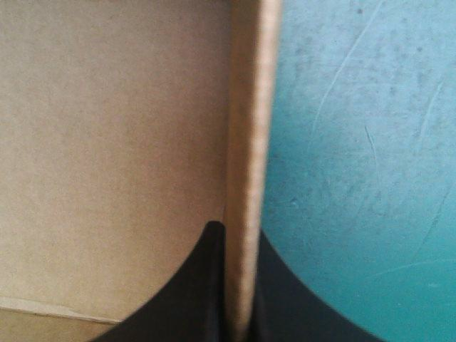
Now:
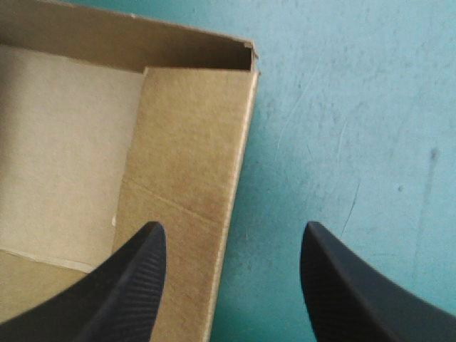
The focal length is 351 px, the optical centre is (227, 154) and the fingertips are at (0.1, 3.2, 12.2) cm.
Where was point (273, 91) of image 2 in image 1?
[310, 21]
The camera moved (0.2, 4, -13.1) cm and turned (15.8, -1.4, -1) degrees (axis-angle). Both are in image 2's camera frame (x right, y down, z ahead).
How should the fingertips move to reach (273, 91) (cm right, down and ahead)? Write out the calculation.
Match in image 1: (310, 21)
Lens distortion: small
Corrected for the turn = (310, 21) rotated by (-15.8, 1.4, 1) degrees = (315, 125)
Parallax in x = 315 − 273 = 42 px
Pixels from centre = 315 − 227 = 88 px
Depth = (focal length × move right − pixels from centre × move ahead) ÷ parallax = (351 × 0.2 − 88 × (-13.1)) ÷ 42 = (70.2 − (-1152.8)) ÷ 42 = 1223 ÷ 42 = 29.1 cm
Right of the camera = (x − centre x) × depth ÷ focal length = (273 − 227) × 29.1 ÷ 351 = 3.8 cm
Down from the camera = (y − centre y) × depth ÷ focal length = (91 − 154) × 29.1 ÷ 351 = -5.2 cm
From the fingertips = (right, down, depth) − fingertips = (3.8, -5.2, 29.1) − (0.1, 3.2, 12.2) = (3.7, -8.4, 16.9) cm
Between the fingers? no
